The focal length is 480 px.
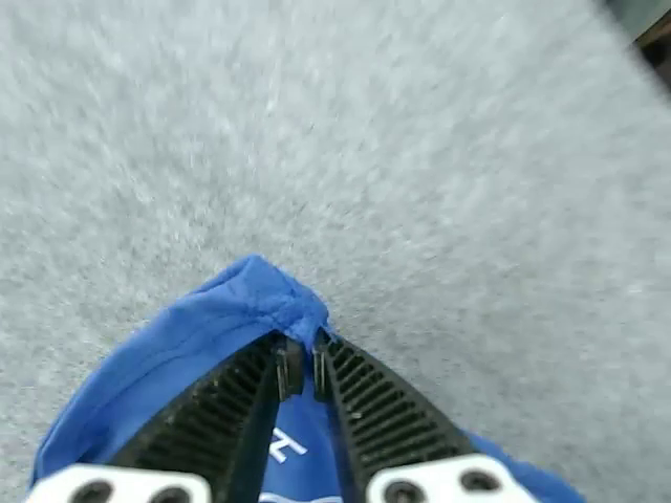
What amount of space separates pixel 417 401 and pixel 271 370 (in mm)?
37

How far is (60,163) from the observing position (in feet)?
0.864

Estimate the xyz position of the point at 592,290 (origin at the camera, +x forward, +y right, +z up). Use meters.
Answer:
(0.328, 0.184, -0.029)

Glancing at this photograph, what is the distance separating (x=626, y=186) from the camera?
33.3 cm

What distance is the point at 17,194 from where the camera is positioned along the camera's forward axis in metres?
0.259

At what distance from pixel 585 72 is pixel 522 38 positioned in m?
0.052

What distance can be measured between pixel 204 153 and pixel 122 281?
8.6 cm

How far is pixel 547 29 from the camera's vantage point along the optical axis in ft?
1.054

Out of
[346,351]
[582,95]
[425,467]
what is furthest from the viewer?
[582,95]

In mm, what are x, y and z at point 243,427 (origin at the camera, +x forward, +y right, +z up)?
(93, -16, -35)

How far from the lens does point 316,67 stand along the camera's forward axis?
29.1 centimetres

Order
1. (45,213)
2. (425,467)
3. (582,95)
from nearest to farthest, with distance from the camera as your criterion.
(425,467) < (45,213) < (582,95)

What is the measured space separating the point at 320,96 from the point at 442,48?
0.087 metres

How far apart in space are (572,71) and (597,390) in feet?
0.716

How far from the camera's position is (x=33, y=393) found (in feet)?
0.848

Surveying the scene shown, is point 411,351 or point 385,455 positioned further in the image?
point 411,351

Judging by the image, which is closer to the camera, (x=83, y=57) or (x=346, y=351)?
(x=346, y=351)

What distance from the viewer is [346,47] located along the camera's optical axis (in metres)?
0.295

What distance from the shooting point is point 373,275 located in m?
0.297

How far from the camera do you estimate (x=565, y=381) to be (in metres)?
0.324

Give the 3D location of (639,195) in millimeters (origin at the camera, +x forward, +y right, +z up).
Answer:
(335, 220, 37)

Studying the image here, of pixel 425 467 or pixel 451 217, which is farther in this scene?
pixel 451 217

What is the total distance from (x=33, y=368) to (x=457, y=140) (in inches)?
11.11
